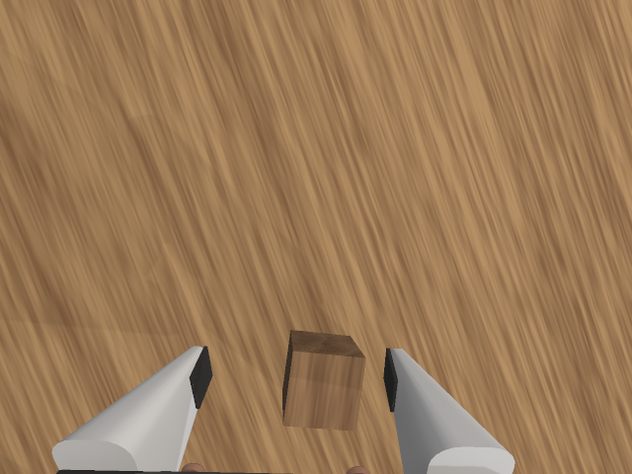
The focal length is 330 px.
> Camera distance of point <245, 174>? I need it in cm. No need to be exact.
14 centimeters
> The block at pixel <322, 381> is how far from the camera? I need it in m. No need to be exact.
0.12 meters
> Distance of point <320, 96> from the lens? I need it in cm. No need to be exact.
14 centimeters
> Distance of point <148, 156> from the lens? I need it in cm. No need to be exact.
13 centimeters
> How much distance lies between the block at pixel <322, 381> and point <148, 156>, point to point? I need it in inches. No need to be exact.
4 inches
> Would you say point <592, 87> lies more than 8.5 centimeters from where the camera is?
yes
